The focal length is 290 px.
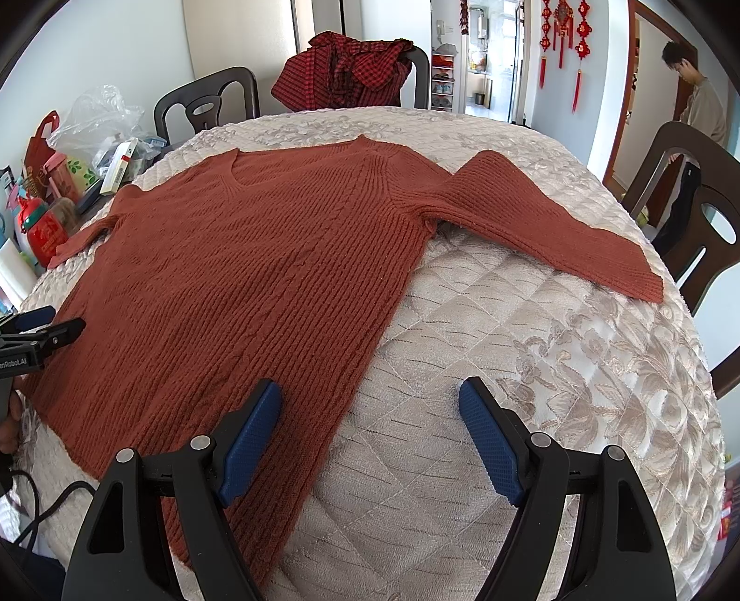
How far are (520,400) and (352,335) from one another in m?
0.08

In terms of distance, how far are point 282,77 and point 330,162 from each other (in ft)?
2.44

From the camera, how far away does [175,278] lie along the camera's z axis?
164 millimetres

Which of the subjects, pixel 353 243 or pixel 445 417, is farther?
pixel 353 243

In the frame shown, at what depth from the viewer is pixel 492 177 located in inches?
7.10

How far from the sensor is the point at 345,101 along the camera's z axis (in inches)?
27.11

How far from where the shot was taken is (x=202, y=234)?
20.0 centimetres

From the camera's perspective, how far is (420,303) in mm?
153

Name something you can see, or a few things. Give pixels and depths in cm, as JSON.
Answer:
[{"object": "dark chair", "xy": [206, 99], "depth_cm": 64.1}]

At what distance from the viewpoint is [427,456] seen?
0.10 metres

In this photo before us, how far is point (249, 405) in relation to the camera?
0.292ft

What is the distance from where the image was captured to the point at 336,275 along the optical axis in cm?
15.6

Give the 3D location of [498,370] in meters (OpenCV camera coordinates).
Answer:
(0.060, 0.033, 0.123)

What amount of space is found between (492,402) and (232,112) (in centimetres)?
99.7

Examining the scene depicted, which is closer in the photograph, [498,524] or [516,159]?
[498,524]

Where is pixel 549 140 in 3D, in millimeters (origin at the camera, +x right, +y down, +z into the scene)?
(341, -307, 405)

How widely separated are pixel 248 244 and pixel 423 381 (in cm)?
14.3

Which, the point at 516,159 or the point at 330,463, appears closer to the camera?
the point at 330,463
